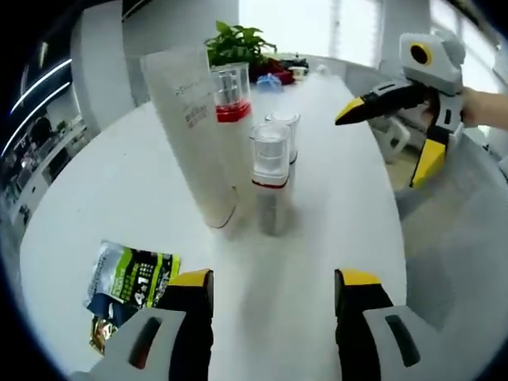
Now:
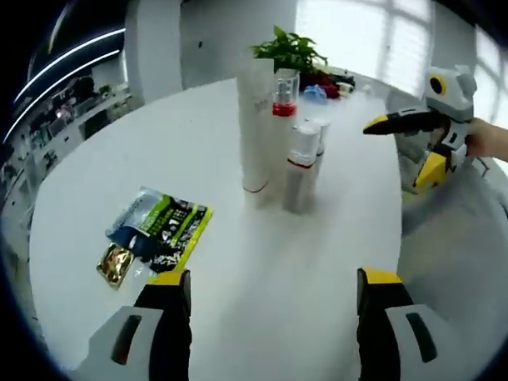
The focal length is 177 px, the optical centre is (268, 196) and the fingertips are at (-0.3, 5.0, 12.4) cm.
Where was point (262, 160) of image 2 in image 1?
[220, 187]
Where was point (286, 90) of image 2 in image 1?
[232, 84]
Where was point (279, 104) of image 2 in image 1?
[226, 106]
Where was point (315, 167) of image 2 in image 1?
[289, 182]
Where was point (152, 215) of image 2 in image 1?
[119, 275]
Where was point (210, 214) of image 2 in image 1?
[178, 262]
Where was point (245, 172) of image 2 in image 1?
[202, 207]
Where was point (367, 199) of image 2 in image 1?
[355, 198]
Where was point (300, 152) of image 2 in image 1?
[266, 168]
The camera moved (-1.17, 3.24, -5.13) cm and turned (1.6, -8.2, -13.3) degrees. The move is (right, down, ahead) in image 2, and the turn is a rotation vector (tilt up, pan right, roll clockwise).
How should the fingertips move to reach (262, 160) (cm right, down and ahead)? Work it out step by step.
Same point in image 1: (220, 187)
Lens distortion: small
With the camera's turn undone = (220, 187) rotated by (-1.6, 8.2, 13.3) degrees = (249, 184)
Parallax in y = 184 - 160 = 24 px
Pixels from centre = 184 - 196 = -12 px
Depth = (focal length * move down - pixels from centre * move ahead) / parallax = (177 * 3.24 - (-12) * (-5.13)) / 24 = (573.48 - 61.56) / 24 = 511.92 / 24 = 21.3 cm
Right of the camera = (x - centre x) * depth / focal length = (262 - 268) * 21.3 / 177 = -0.7 cm
Down from the camera = (y - centre y) * depth / focal length = (160 - 196) * 21.3 / 177 = -4.3 cm
Offset = (right, down, depth) - fingertips = (-0.7, -4.3, 21.3) - (-0.3, 5.0, 12.4) = (-0.4, -9.3, 8.9) cm
Between the fingers? no
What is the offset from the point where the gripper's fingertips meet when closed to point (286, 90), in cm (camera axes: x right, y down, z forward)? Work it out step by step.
Same point in image 1: (232, 84)
Lens distortion: too large to triangulate
Depth by eye: about 18.3 cm
Right of the camera: about 2.2 cm
Down from the camera: about -12.6 cm
Offset = (right, down, depth) - fingertips = (2.2, -12.6, 18.3) - (-0.3, 5.0, 12.4) = (2.5, -17.6, 5.9) cm
Between the fingers? no
